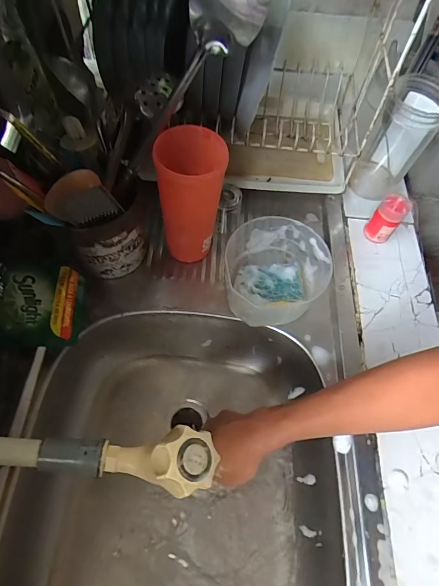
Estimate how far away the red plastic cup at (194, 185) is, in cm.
48.6
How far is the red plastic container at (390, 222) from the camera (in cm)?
55.5
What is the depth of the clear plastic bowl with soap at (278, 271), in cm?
51.2
